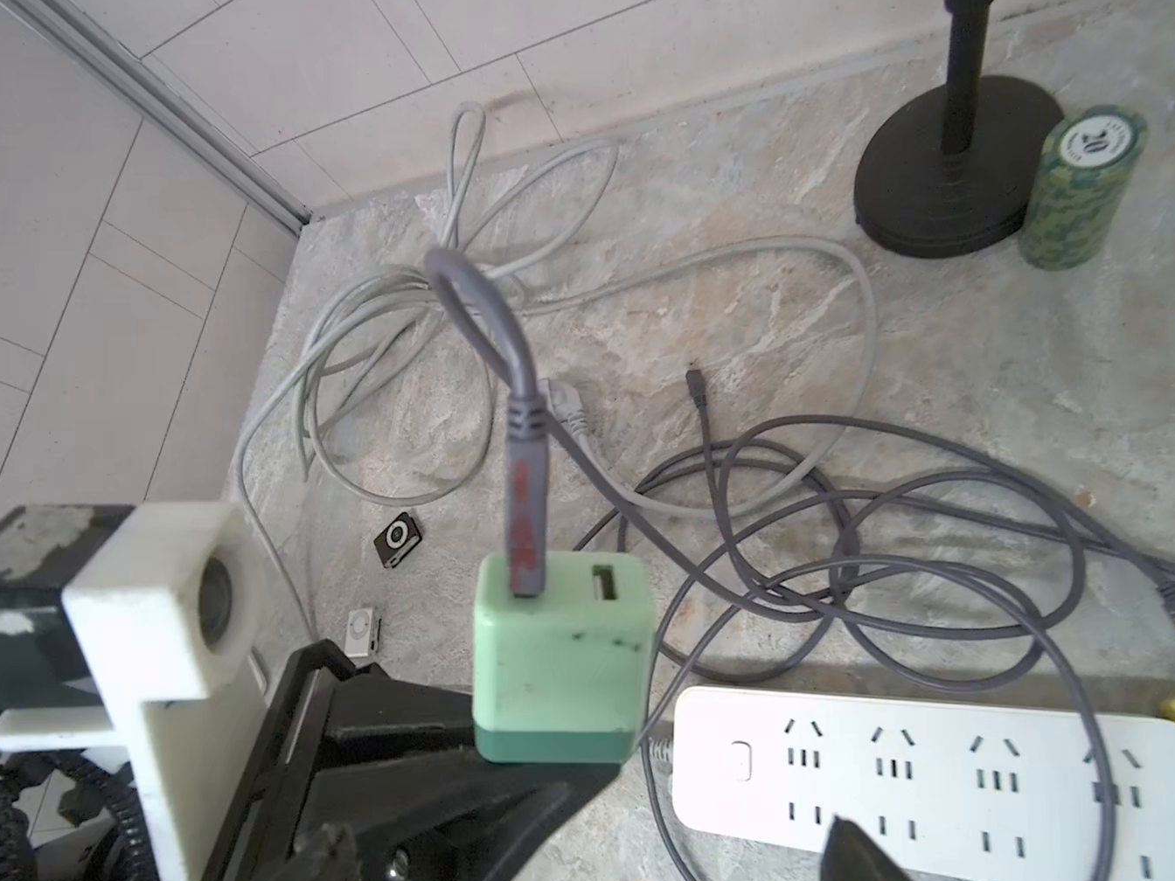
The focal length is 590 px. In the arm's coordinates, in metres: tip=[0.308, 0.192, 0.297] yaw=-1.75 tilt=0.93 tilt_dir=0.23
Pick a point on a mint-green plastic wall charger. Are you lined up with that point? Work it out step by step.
Mint-green plastic wall charger: at (560, 661)
Spot straight below the gripper: (812, 782)
Error right in the image: about -0.021 m
Error up in the image: about 0.032 m
Image right, in the arm's axes = (cos(yaw), sin(yaw)) = (cos(-1.75), sin(-1.75)) = (-0.178, -0.984)
Image up, in the arm's axes = (-sin(yaw), cos(yaw)) = (0.984, -0.178)
Move = error right * image right + error up * image up = -0.021 * (-0.178, -0.984) + 0.032 * (0.984, -0.178) = (0.035, 0.015) m
New position = tip + move = (0.308, 0.192) + (0.035, 0.015) = (0.343, 0.207) m
Distance to move = sqrt(0.035^2 + 0.015^2) = 0.038 m
Lined up (within 0.02 m)? 0.038 >= 0.02, so no
